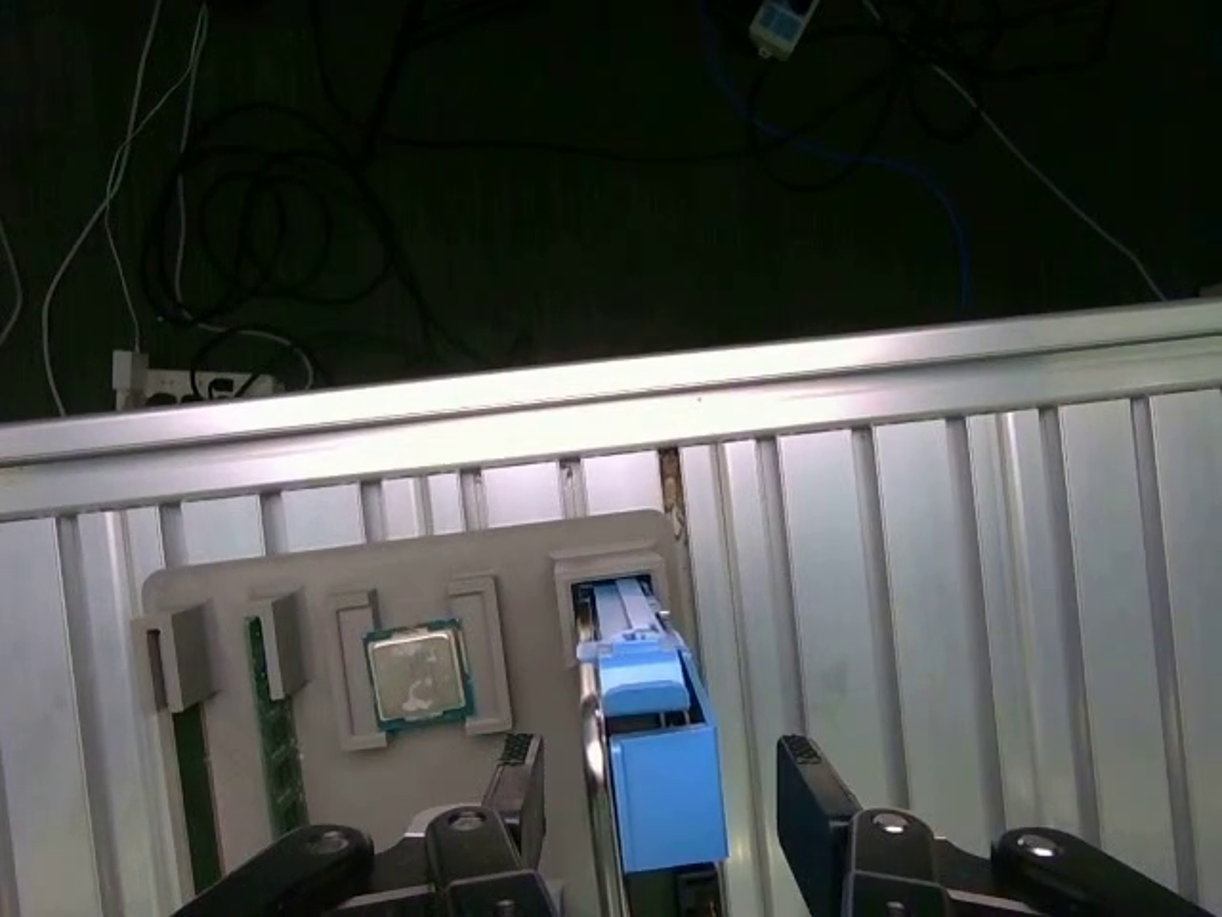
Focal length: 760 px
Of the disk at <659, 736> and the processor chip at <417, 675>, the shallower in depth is the disk.
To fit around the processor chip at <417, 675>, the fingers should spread 0.036 metres.
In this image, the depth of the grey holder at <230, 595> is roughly 0.289 metres.
